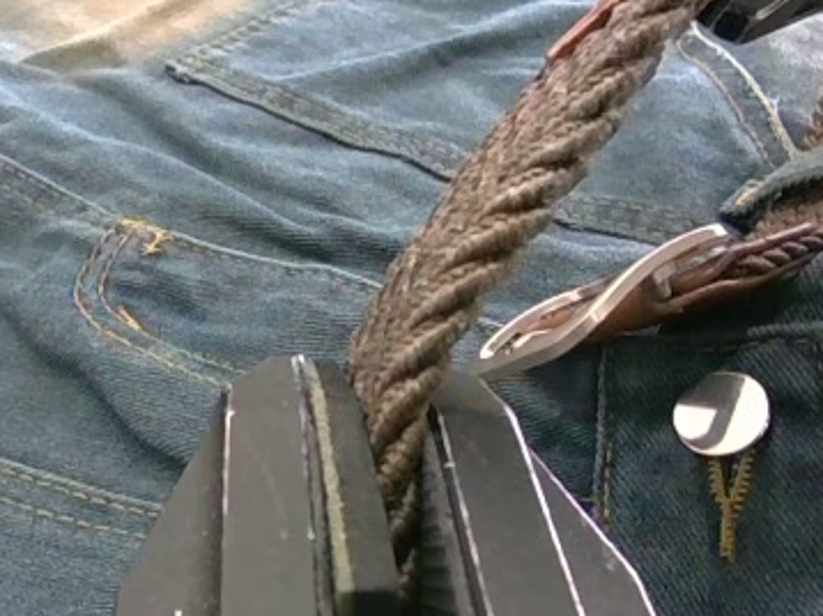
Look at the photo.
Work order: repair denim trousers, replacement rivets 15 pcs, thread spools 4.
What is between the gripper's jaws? A brown braided strap
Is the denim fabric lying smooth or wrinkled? Wrinkled
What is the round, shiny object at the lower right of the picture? It is a silver-coloured metal button.
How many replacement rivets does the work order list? The work order lists 15 replacement rivets.
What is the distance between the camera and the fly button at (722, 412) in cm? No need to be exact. 16 centimetres.
